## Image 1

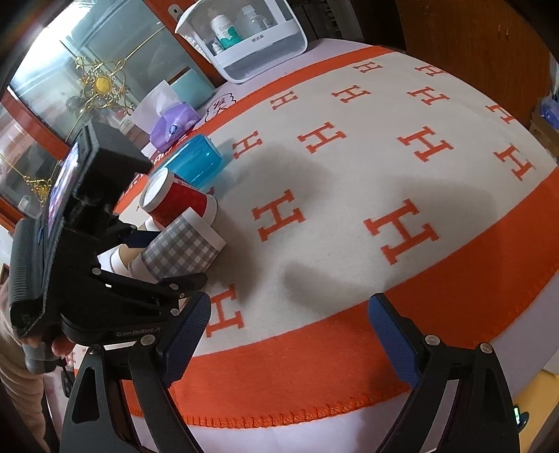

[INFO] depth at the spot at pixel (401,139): 187 mm.
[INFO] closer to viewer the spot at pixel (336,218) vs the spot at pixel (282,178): The spot at pixel (336,218).
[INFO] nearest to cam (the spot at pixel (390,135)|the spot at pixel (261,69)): The spot at pixel (390,135).
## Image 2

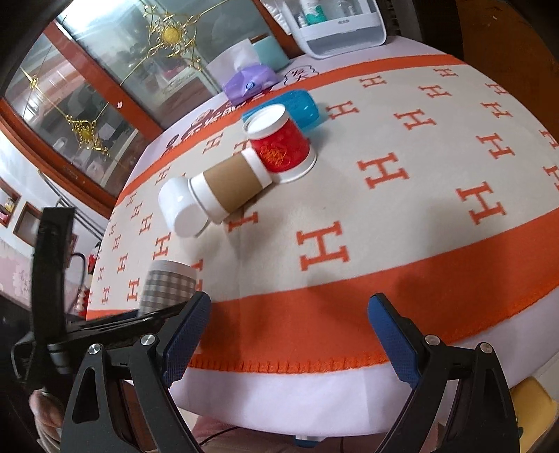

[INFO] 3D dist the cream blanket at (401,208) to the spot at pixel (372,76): 321 mm.
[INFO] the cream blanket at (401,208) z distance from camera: 182 mm.
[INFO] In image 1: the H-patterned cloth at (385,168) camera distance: 181 mm.
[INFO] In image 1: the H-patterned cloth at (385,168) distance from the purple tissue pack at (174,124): 488 mm.
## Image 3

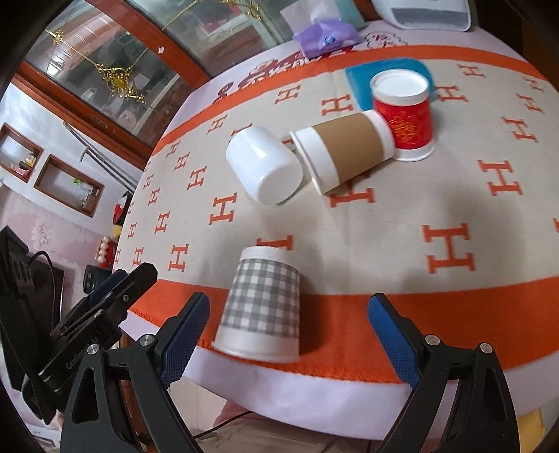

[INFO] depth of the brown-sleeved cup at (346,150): 164 mm.
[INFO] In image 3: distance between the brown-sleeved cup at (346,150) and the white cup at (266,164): 80 mm.
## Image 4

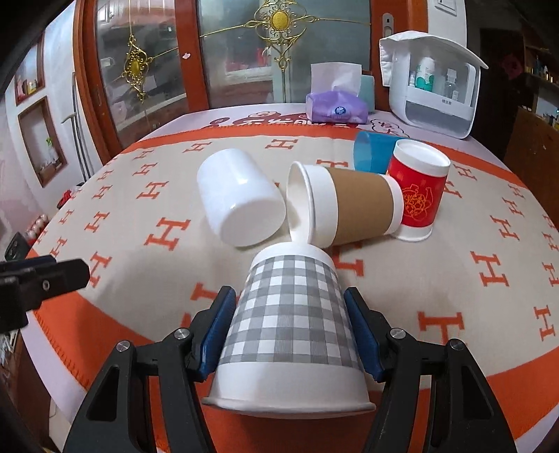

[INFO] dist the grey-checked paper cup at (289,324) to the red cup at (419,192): 147 mm.
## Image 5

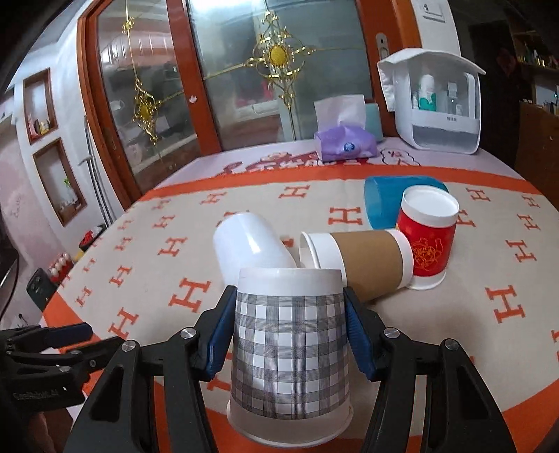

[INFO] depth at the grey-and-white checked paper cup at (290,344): 78 mm.
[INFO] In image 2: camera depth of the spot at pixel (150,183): 484 mm.
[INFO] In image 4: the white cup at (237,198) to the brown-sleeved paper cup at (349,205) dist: 79 mm.
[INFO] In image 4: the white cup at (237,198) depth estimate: 150 mm.
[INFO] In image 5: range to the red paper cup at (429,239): 145 mm.
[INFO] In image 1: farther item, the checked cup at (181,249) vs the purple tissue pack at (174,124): The purple tissue pack.
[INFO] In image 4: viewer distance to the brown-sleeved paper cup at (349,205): 137 mm.
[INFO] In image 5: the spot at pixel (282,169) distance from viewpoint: 472 mm.
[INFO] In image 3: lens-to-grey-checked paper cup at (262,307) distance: 145 mm.
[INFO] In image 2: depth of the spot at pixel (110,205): 1061 mm.
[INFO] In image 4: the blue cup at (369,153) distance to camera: 206 mm.
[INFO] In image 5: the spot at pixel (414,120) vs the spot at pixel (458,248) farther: The spot at pixel (414,120).
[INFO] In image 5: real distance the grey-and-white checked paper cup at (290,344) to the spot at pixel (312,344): 9 mm.
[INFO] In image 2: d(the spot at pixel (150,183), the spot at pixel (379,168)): 557 mm.
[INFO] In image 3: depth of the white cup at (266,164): 201 mm.
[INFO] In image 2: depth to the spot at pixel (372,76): 305 mm.
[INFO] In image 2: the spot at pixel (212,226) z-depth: 280 mm.
